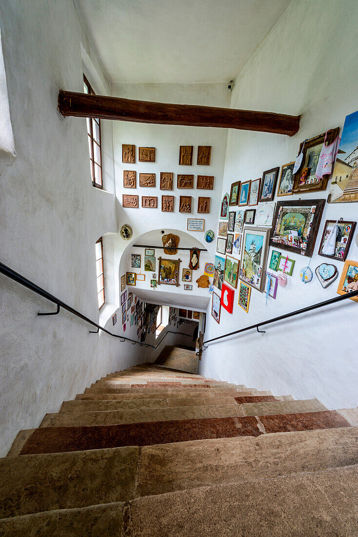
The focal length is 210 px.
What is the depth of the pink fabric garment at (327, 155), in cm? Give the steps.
Endpoints: (337, 135), (326, 174)
Real size ≈ 30.9 cm
Apparent size = √((337 - 326)² + (174 - 135)²) = 41 px
Depth = focal length × real size / apparent size = 210 × 30.9 / 41 = 158.3 cm
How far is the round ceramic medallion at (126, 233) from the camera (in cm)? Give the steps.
Endpoints: (126, 224), (126, 240)
Real size ≈ 35.6 cm
Apparent size = 240 - 224 = 16 px
Depth = focal length × real size / apparent size = 210 × 35.6 / 16 = 467.2 cm
